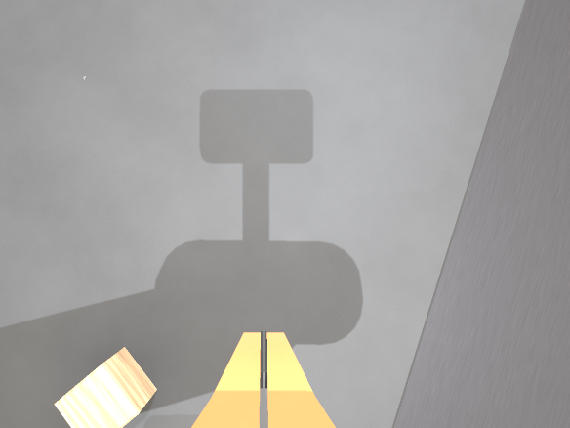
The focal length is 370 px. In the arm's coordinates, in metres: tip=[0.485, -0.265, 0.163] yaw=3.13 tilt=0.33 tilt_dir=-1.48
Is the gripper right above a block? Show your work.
Block: at (106, 397)
Spot straight below the gripper: (268, 300)
Offset right in the image: about -0.080 m
Offset up in the image: about -0.042 m
Image right, in the arm's axes = (cos(yaw), sin(yaw)) = (cos(3.13), sin(3.13)) = (-1.000, 0.012)
Image up, in the arm's axes = (-sin(yaw), cos(yaw)) = (-0.012, -1.000)
Move = offset right * image right + offset up * image up = -0.080 * (-1.000, 0.012) + (-0.042) * (-0.012, -1.000) = (0.081, 0.041) m
Goal = tip + move = (0.485, -0.265) + (0.081, 0.041) = (0.566, -0.224) m
Length of the move = sqrt(0.081^2 + 0.041^2) = 0.091 m
Lined up (within 0.02 m)? 0.091 >= 0.02, so no
